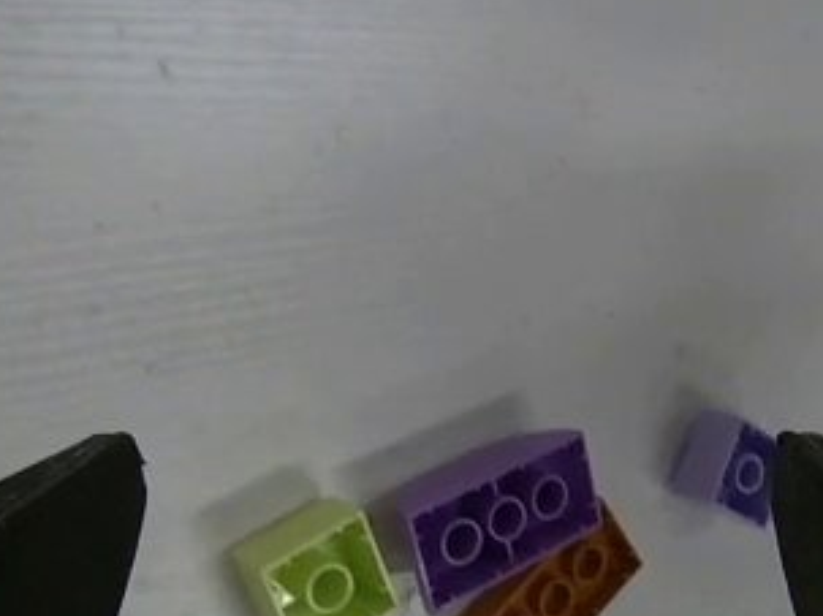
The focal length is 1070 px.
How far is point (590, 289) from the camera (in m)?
0.34
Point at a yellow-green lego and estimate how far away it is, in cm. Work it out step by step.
Pixel: (311, 568)
Edges: (259, 611), (375, 547)
Size in the image = √((375 - 259)² + (611 - 547)²) = 132 px
Actual size ≈ 3.4 cm
Distance = focal length × actual size / size in the image = 1070 × 3.4 / 132 = 27.6 cm
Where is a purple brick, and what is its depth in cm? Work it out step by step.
Pixel: (721, 468)
Edges: (717, 504), (749, 423)
Size in the image = √((749 - 717)² + (504 - 423)²) = 87 px
Actual size ≈ 3.0 cm
Distance = focal length × actual size / size in the image = 1070 × 3.0 / 87 = 36.9 cm
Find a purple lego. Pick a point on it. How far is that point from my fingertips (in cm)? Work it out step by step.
Where the fingertips would meet: pixel (449, 456), depth ≈ 14.9 cm
Purple lego: pixel (517, 500), depth ≈ 30.8 cm
Ahead = object depth - fingertip depth = 30.8 - 14.9 = 15.9 cm
Right of the fingertips ≈ 1.3 cm
Down from the fingertips ≈ 3.0 cm
Straight-line distance = √(ahead² + right² + down²) = √(15.9² + 1.3² + 3.0²) = 16.2 cm
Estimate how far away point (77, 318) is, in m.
0.26
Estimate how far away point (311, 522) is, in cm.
28.0
